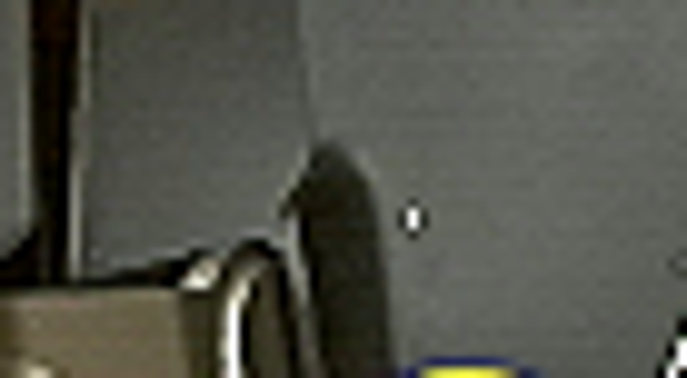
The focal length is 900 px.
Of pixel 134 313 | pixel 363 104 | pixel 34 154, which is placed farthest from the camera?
pixel 34 154

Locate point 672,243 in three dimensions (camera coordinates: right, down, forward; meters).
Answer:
(0.152, 0.024, 0.401)

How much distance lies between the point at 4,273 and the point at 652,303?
15.44 inches

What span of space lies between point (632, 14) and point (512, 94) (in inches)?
2.77

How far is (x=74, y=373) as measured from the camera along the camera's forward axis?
0.36 metres

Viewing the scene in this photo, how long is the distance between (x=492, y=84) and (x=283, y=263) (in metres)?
0.14

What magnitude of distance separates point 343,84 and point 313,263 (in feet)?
0.34

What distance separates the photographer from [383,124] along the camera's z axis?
0.49m

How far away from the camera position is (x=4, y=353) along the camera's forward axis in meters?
0.34

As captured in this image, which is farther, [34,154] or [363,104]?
[34,154]

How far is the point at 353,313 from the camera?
0.46 metres

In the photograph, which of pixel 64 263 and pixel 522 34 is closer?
pixel 522 34

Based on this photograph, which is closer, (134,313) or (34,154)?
(134,313)

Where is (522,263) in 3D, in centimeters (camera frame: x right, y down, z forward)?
(8.7, 3.6, 43.2)

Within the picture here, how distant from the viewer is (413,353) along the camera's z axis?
0.44 metres

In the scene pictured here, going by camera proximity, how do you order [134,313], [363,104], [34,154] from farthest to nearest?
[34,154]
[363,104]
[134,313]

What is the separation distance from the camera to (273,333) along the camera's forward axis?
0.42 meters

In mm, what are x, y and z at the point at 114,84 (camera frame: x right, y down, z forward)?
(-145, -66, 638)

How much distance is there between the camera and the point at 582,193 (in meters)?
0.43

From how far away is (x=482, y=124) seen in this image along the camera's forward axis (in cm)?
46.2

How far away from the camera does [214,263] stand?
0.43 metres

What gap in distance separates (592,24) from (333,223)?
166mm

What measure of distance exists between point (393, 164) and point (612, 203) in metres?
0.12
